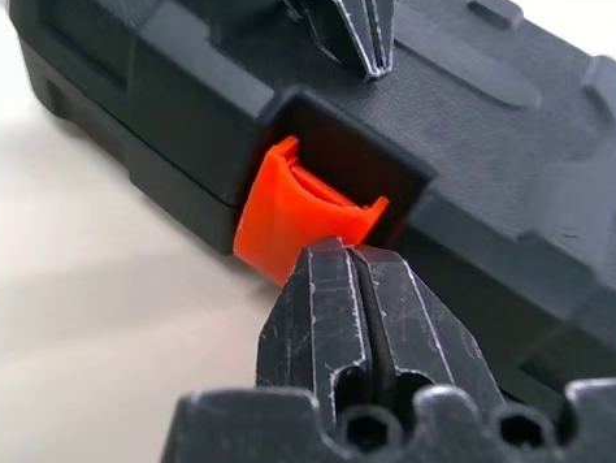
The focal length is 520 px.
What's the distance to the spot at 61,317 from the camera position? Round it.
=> 5 inches
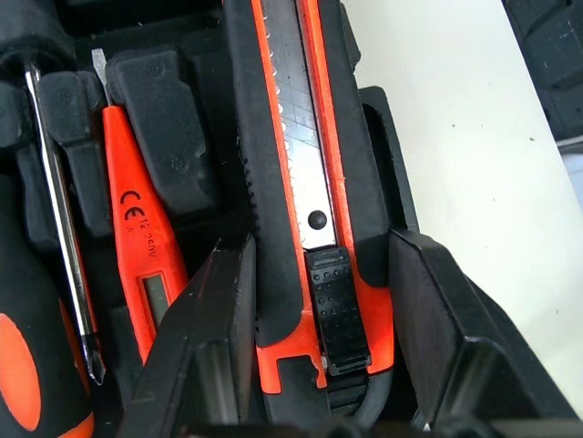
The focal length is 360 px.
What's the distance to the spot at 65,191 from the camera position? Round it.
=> 4 inches
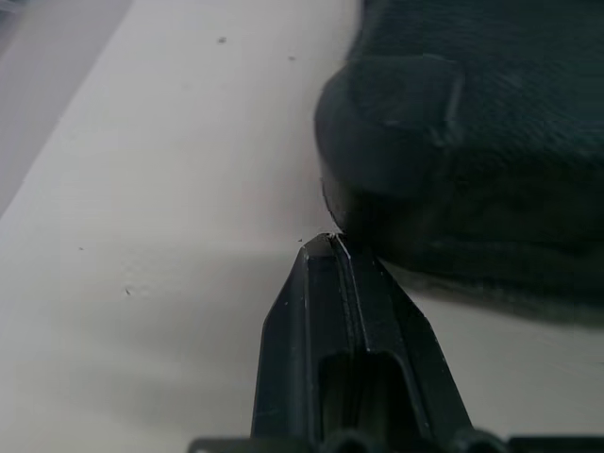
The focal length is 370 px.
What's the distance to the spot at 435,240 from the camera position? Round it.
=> 3 inches
